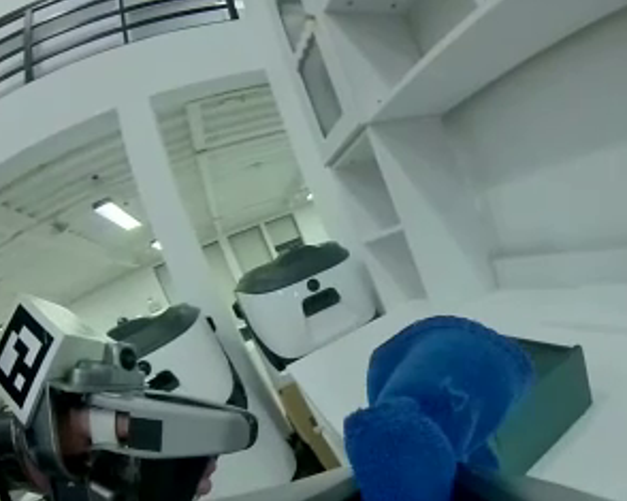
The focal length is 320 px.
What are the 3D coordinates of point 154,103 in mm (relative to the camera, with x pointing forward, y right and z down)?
(2058, -1038, -931)

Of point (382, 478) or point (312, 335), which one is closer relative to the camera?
point (382, 478)

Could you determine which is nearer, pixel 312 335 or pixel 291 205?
pixel 312 335

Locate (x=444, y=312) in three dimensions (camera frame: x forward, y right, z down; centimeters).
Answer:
(73.9, 31.8, 15.0)

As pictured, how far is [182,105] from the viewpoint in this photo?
92.45 inches

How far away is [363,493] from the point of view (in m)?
0.071

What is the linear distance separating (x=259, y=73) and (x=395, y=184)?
1872 mm

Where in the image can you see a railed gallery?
(69, 18)

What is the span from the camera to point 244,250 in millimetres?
4172

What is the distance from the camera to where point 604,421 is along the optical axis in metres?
0.203

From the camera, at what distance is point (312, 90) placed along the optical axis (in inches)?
37.12

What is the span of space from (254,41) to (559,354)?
2.532 meters

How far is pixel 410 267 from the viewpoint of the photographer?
3.319ft

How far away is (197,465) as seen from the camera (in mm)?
203

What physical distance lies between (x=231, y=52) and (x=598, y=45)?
220.6 cm

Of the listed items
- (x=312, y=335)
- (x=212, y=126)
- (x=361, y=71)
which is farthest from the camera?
(x=212, y=126)

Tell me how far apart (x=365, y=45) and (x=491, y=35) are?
1.324 feet

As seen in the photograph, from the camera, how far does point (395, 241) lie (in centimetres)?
100.8
